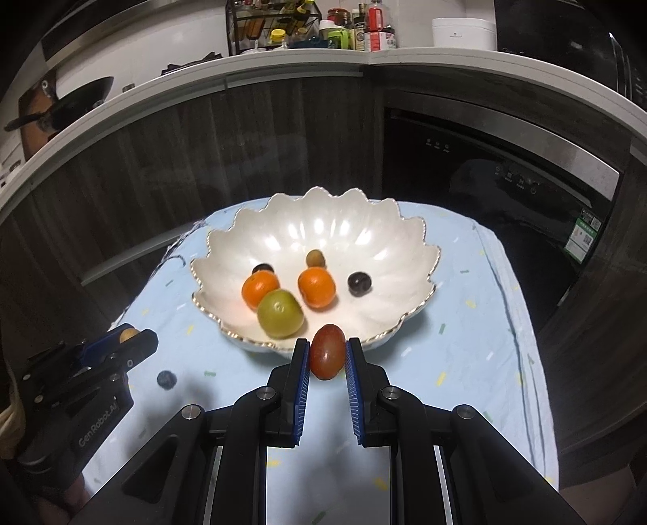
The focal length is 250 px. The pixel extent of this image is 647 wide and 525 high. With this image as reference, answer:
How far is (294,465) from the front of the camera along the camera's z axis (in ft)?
0.54

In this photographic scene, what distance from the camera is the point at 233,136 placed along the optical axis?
486 mm

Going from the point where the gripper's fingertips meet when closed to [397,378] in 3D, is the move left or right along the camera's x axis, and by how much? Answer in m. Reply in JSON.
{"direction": "right", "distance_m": 0.068}

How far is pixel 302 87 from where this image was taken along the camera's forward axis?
472 millimetres

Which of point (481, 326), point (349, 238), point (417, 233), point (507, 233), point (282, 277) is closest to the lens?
point (481, 326)

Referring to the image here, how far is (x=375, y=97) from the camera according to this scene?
0.55 metres

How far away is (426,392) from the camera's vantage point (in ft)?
0.67

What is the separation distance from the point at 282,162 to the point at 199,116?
250 millimetres

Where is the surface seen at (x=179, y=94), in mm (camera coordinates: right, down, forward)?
(-320, -402, 357)

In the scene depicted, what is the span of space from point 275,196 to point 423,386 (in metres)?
0.33

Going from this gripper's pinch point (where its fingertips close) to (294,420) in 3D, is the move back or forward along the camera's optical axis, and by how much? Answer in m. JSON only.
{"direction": "back", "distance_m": 0.060}

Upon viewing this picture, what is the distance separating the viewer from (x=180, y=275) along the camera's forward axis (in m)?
0.35

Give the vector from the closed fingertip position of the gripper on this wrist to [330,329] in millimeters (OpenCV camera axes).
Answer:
(1, -11, -8)

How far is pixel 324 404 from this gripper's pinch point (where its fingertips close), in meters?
0.11

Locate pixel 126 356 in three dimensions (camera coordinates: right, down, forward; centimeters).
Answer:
(-12.5, 4.9, 11.2)

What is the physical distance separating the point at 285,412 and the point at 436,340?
0.22 m

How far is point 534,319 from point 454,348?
1.060 ft

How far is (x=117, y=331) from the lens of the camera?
0.14m

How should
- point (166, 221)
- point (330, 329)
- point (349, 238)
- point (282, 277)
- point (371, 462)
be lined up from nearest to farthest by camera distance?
point (330, 329), point (371, 462), point (282, 277), point (349, 238), point (166, 221)

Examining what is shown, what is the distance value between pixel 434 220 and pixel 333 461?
398 millimetres

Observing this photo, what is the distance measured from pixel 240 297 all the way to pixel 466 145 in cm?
49.7

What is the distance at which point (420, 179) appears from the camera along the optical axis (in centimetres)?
56.5

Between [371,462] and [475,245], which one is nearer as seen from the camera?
[371,462]

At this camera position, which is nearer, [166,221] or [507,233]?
[507,233]

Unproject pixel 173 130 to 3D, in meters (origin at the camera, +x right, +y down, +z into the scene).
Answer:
(-0.343, -0.333, 0.405)

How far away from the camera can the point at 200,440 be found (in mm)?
55
